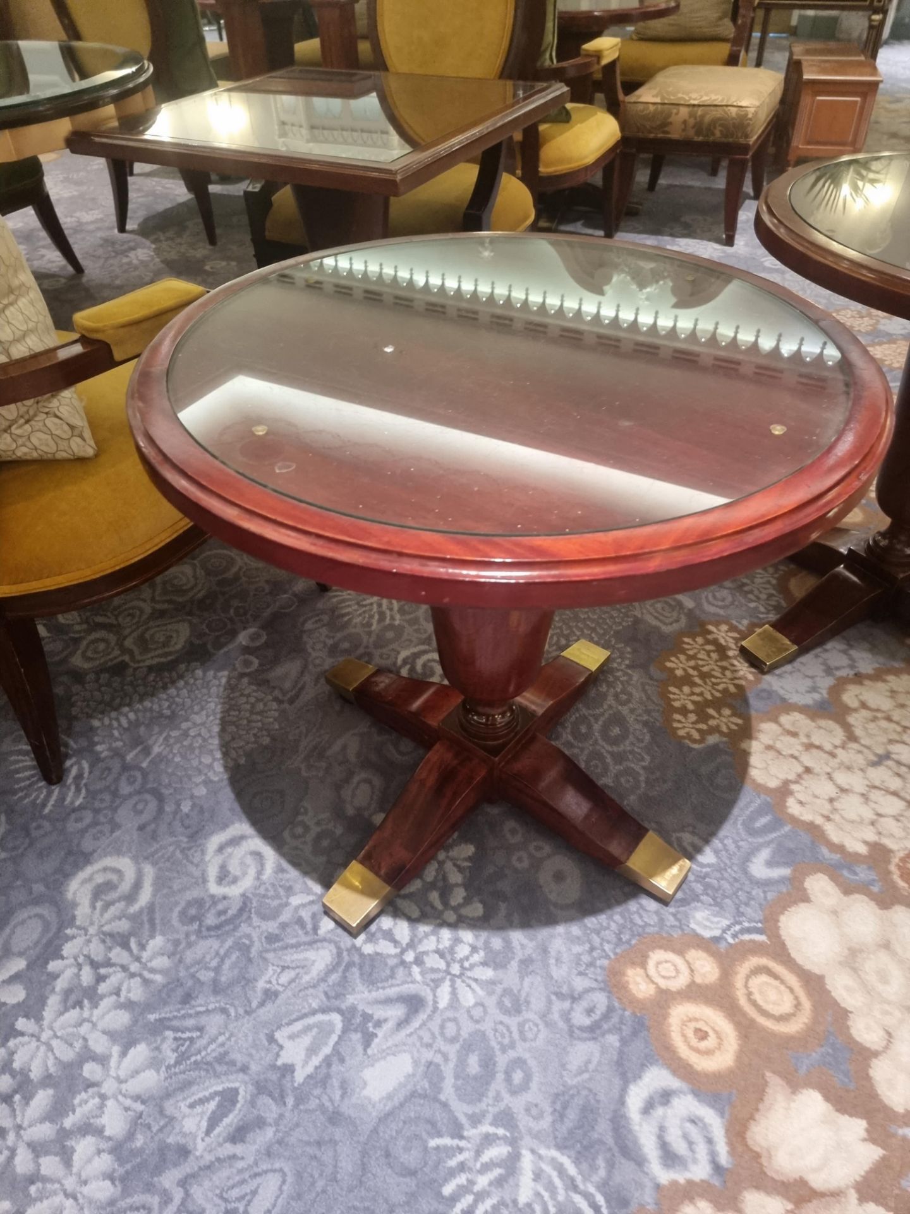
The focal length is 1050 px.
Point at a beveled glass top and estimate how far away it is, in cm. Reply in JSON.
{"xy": [507, 385], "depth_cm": 97.2}
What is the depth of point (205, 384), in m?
0.963
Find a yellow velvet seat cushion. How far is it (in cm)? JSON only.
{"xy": [421, 208], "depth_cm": 175.0}
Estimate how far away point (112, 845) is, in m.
1.217
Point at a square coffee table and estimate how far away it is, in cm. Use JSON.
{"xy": [332, 137], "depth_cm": 155.5}
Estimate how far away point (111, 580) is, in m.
1.137
